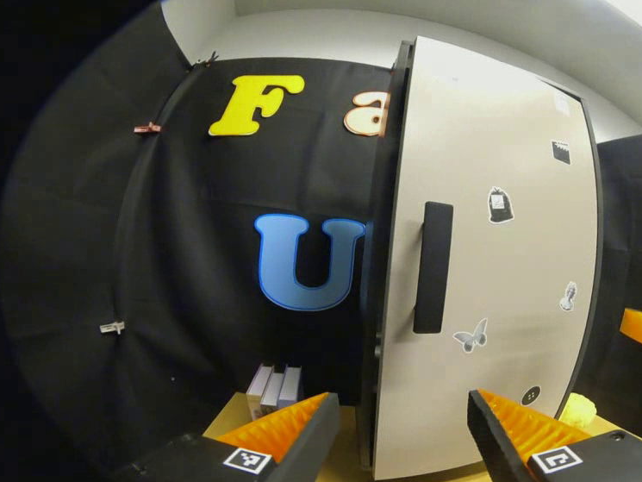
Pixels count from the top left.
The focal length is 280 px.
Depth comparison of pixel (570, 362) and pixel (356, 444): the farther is pixel (356, 444).
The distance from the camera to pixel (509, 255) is 27.9 centimetres.
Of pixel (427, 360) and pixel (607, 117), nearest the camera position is pixel (427, 360).
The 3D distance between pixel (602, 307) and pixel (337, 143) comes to 133.0 centimetres.
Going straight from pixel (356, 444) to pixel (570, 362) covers 55.1 centimetres.
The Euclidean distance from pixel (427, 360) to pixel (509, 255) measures 18.1 centimetres.
